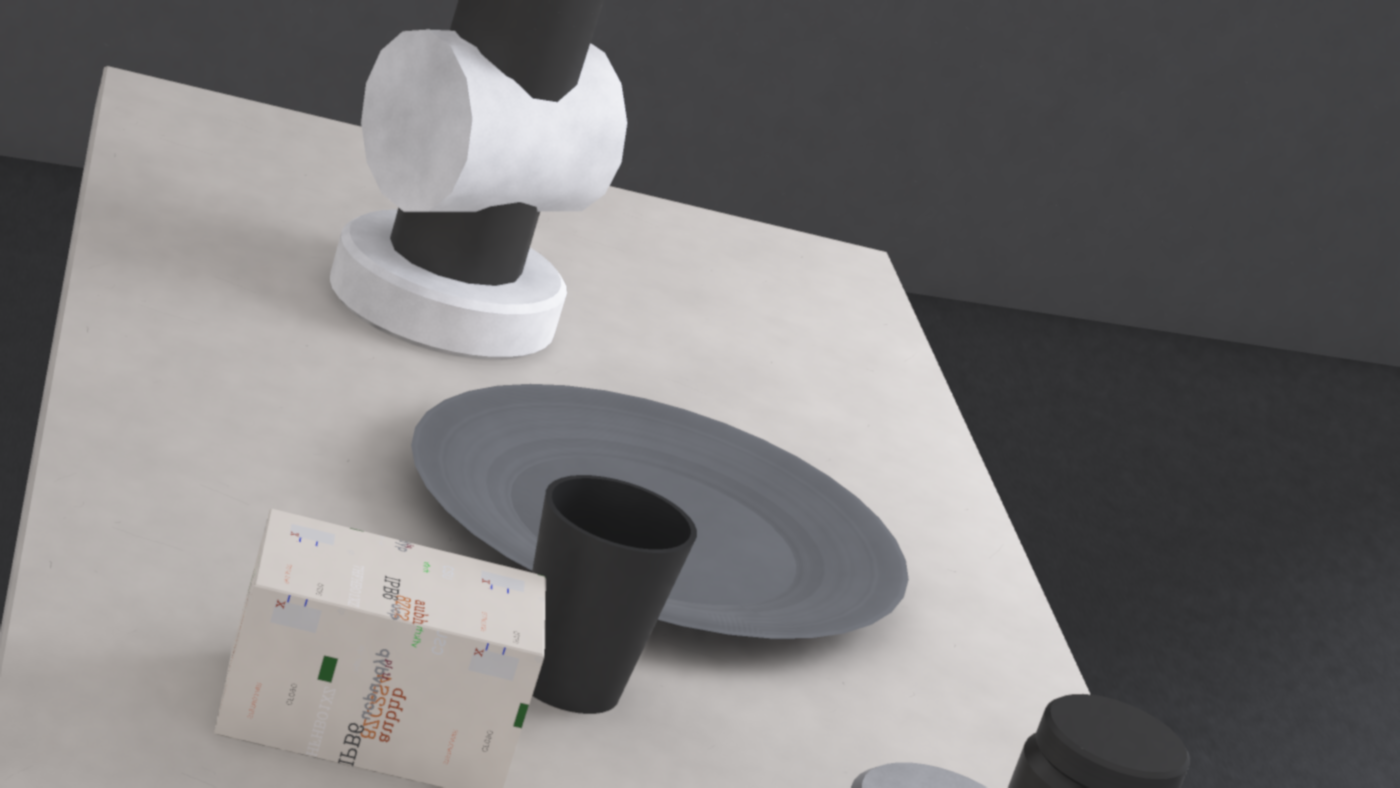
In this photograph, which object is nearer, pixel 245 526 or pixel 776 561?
pixel 245 526

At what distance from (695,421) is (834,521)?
10.8 centimetres

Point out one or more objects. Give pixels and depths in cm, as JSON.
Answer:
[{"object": "plate", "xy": [725, 476], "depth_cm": 167.8}, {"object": "box", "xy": [384, 655], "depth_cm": 128.4}]

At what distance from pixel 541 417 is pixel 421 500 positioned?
127mm

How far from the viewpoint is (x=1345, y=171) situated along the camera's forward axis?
4708 millimetres

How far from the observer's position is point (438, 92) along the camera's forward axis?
5.577ft

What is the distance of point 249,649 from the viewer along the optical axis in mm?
1280

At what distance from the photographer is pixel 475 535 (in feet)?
4.908

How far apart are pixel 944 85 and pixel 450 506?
2.970 metres

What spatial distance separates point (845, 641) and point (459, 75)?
38.5 cm

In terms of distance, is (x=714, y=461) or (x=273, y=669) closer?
(x=273, y=669)

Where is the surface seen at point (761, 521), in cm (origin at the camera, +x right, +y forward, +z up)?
(3.3, 164.7, -6.8)

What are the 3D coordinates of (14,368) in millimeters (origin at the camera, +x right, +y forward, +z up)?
(-762, 3432, 28)

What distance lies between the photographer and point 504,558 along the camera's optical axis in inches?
60.10

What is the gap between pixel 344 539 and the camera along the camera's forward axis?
4.360ft

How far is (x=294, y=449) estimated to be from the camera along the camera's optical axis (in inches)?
61.78

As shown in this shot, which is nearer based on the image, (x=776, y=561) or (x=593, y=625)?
(x=593, y=625)

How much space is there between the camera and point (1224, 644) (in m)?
3.717
